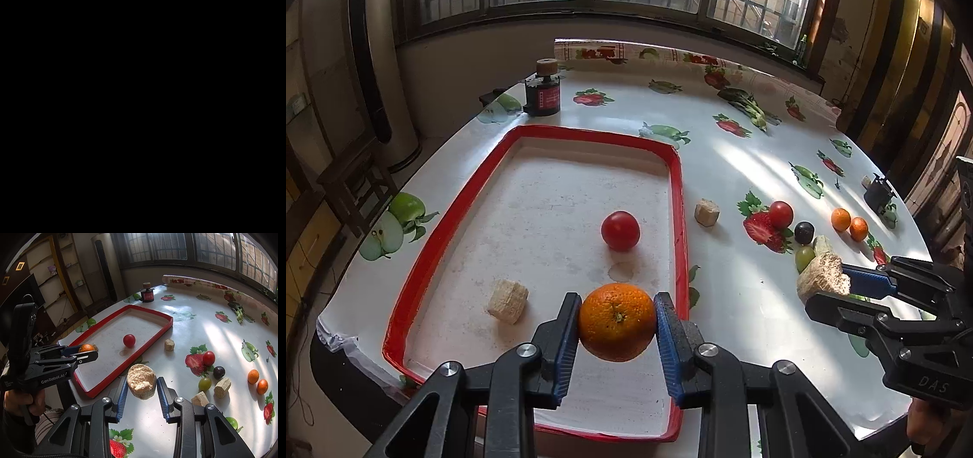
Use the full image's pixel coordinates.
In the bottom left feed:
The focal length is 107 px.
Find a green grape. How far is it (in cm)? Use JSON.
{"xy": [204, 383], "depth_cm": 16.3}
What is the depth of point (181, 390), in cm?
18.5
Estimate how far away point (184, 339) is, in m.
0.27
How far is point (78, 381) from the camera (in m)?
0.19
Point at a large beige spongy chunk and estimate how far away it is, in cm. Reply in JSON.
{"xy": [141, 381], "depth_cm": 10.8}
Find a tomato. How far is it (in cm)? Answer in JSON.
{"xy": [209, 358], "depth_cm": 19.2}
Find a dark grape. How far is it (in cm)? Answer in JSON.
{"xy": [219, 371], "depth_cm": 17.0}
